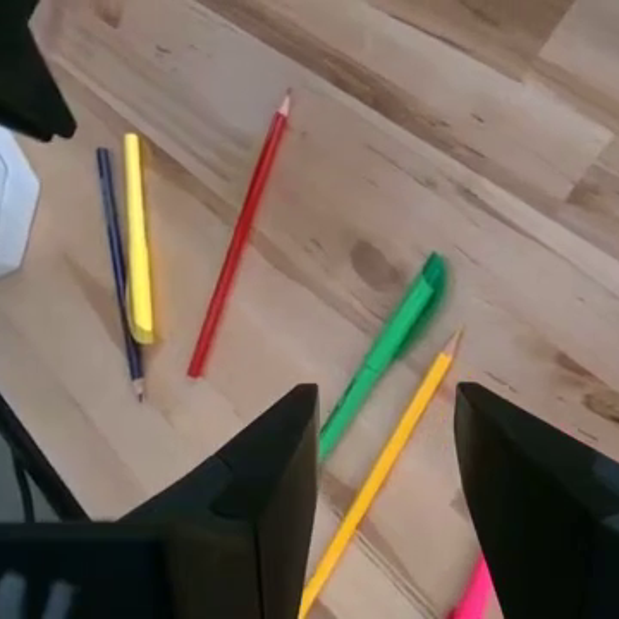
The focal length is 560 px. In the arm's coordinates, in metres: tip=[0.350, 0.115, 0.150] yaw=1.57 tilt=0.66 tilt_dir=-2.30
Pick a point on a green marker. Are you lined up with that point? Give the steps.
Green marker: at (386, 351)
Spot straight below the gripper: (545, 375)
Gap right in the picture ≈ -0.071 m
Gap up in the picture ≈ 0.011 m
Picture right, in the arm's axes = (cos(yaw), sin(yaw)) = (cos(1.57), sin(1.57)) = (0.001, 1.000)
Picture up, in the arm's axes = (-sin(yaw), cos(yaw)) = (-1.000, 0.001)
Move = gap right · picture right + gap up · picture up = -0.071 · (0.001, 1.000) + 0.011 · (-1.000, 0.001) = (-0.011, -0.071) m
Goal = tip + move = (0.350, 0.115) + (-0.011, -0.071) = (0.339, 0.044) m
Length of the move = √((-0.011)² + (-0.071)²) = 0.072 m
Lined up (within 0.02 m)? 0.072 ≥ 0.02, so no
